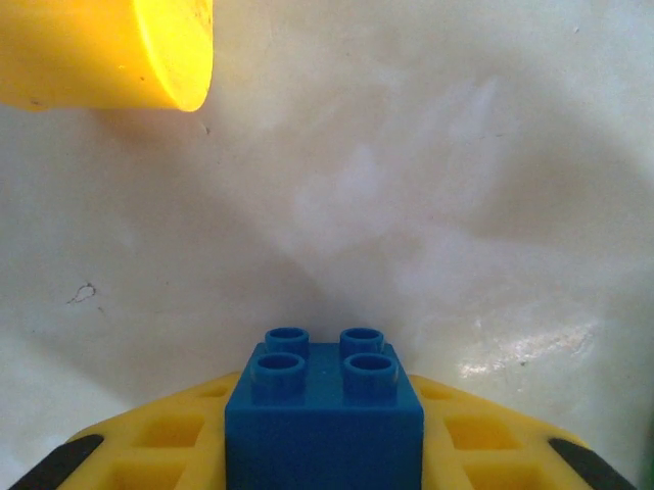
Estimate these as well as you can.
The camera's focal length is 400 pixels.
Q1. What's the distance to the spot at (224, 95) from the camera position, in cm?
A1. Roughly 8.9 cm from the viewpoint.

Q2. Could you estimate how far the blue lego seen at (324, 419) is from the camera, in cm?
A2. Its depth is about 6.5 cm.

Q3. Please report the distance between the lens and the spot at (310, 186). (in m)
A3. It's about 0.091 m away.

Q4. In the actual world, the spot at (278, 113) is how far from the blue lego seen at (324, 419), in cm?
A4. ~6.3 cm

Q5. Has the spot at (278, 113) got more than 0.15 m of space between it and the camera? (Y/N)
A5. N

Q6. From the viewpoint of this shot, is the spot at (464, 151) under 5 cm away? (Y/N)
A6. N

